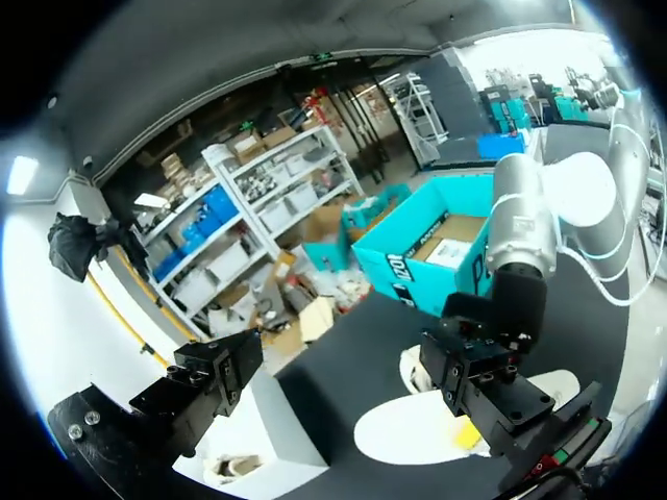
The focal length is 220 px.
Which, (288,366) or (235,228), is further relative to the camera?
(235,228)

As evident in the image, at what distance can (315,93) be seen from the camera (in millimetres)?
2034

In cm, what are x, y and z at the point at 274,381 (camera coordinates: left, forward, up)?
(16.3, 46.6, -30.9)

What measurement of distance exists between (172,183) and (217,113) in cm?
148.1

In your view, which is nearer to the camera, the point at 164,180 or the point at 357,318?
the point at 357,318

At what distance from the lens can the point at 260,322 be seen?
1798mm

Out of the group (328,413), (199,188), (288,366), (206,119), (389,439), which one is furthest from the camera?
(206,119)

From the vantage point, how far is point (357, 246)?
55.1 cm

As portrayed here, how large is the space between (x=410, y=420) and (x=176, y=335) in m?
2.17

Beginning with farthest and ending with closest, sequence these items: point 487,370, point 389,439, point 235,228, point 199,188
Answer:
point 235,228 → point 199,188 → point 389,439 → point 487,370

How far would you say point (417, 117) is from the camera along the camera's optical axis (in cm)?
321.9

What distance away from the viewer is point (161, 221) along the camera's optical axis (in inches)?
58.82

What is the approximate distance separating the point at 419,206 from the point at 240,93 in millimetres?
3296

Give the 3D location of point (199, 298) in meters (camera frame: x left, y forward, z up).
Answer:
(1.328, 1.744, -0.390)

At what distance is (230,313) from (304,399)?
196.2 centimetres

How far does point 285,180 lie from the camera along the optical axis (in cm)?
204.7

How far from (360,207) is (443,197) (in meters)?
0.96

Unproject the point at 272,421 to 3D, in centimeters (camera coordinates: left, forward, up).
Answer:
(11.6, 28.5, -28.0)

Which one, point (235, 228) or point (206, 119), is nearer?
point (235, 228)

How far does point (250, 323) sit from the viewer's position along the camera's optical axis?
2.00 metres

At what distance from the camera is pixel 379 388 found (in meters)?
0.37

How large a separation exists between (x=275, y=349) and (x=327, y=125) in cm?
229.3

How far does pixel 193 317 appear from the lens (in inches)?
74.59
